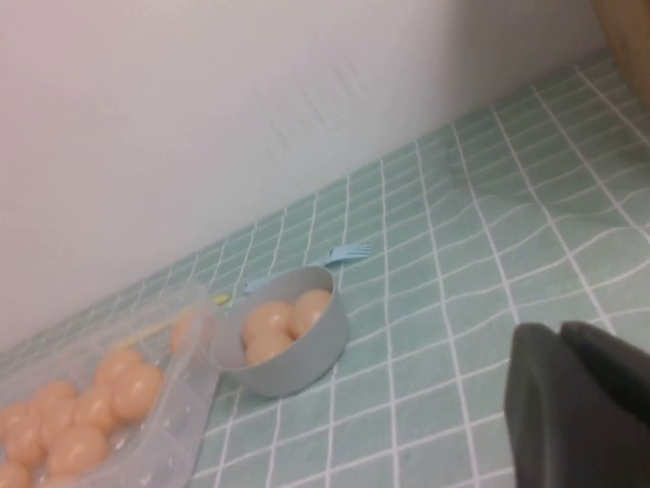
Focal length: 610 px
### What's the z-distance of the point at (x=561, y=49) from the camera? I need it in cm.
70.7 centimetres

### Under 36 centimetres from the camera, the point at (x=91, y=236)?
no

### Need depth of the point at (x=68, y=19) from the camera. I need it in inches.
29.0 inches

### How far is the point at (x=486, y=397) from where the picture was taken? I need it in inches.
14.7 inches

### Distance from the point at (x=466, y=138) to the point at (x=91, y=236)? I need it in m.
0.544 metres

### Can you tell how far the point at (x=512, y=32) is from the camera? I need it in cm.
70.4 centimetres

